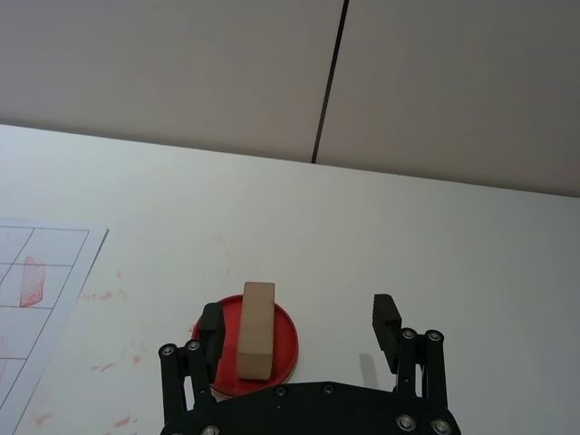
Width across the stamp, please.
0.8 inches.
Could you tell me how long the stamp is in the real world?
2.1 inches.
